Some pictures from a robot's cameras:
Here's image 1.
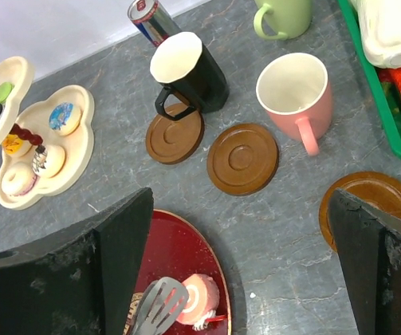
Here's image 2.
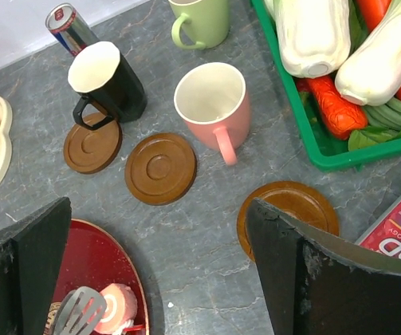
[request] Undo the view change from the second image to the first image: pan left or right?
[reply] Right.
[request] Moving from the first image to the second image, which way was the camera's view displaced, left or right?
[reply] Right.
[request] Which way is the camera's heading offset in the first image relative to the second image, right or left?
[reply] Left.
